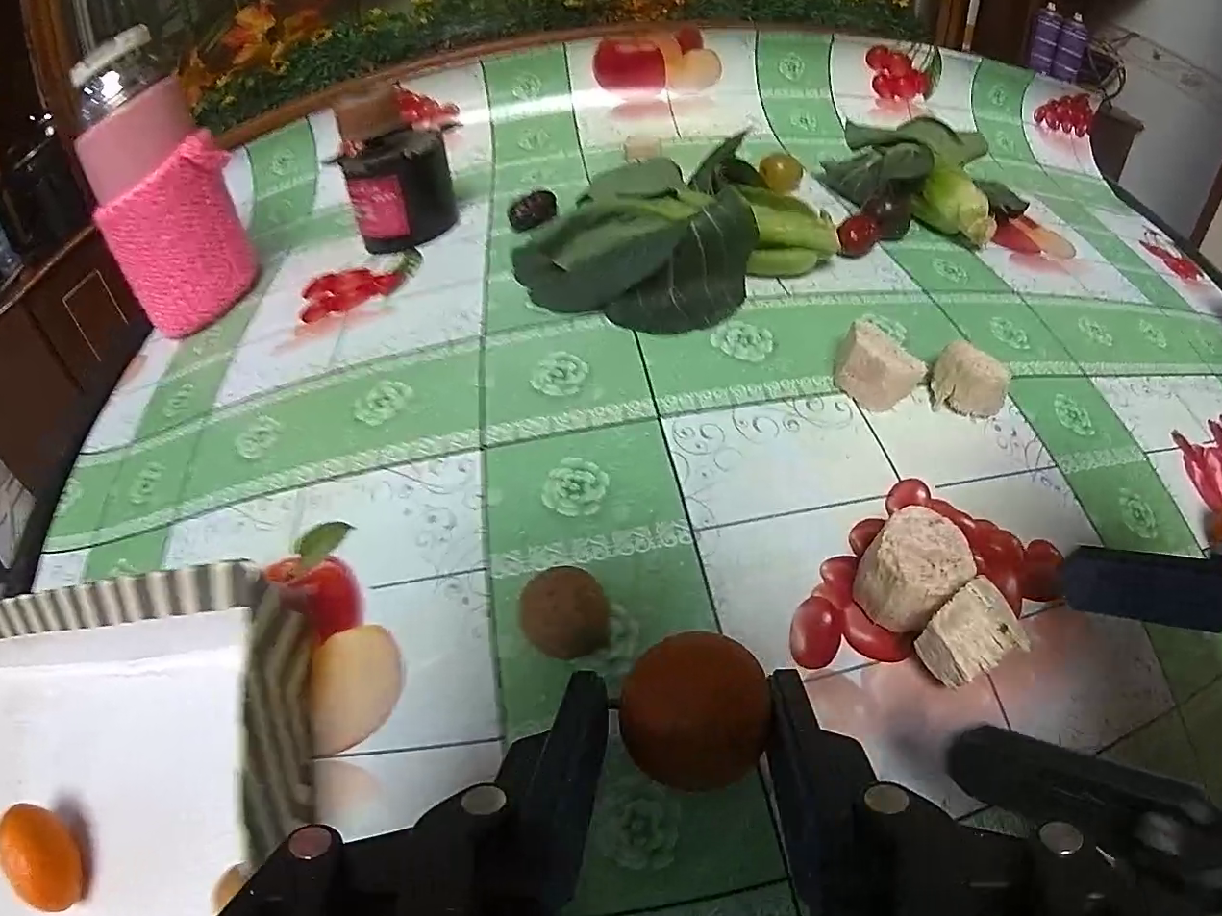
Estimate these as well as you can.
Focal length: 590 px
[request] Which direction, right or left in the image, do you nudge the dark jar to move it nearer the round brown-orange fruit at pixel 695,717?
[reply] right
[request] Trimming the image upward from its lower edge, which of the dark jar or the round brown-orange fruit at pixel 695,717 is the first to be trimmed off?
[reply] the round brown-orange fruit
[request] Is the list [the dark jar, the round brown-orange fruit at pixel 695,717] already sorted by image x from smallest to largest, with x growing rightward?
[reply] yes
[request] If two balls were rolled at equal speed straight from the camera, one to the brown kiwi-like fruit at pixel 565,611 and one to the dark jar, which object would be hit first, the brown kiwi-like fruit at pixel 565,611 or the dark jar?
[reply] the brown kiwi-like fruit
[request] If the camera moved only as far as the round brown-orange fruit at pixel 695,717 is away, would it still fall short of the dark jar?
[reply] yes
